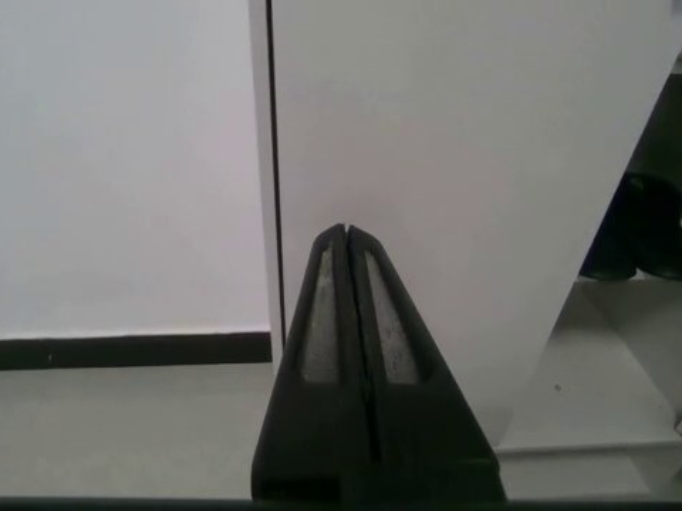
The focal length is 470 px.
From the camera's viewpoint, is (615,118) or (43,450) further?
(43,450)

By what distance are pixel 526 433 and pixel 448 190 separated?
0.363m

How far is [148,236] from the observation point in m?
0.581

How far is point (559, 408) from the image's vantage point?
55.5 centimetres

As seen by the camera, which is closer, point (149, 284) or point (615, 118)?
point (615, 118)

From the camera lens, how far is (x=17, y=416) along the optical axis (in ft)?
2.111

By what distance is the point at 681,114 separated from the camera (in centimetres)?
54.5

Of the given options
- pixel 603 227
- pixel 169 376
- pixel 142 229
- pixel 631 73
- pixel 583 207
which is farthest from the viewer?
pixel 169 376

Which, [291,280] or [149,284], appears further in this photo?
[149,284]

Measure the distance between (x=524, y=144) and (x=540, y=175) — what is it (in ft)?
0.088

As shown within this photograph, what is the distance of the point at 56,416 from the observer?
646 mm

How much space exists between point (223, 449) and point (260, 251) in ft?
0.905

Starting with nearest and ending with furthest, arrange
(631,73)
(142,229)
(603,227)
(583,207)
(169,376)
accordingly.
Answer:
1. (631,73)
2. (583,207)
3. (603,227)
4. (142,229)
5. (169,376)

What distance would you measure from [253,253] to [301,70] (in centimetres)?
40.2

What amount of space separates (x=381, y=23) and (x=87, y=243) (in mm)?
502

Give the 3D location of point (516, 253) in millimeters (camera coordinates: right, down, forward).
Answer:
(121, -1, 331)

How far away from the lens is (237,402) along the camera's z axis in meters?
0.676

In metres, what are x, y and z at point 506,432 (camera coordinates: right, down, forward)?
(0.183, 0.196, 0.526)

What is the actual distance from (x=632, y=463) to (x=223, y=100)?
0.676 meters

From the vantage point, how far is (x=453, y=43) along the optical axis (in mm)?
237

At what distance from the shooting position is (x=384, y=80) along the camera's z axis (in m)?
0.242

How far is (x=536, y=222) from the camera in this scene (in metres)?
0.317

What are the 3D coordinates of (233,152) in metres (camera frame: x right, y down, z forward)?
(-0.122, -0.117, 0.525)
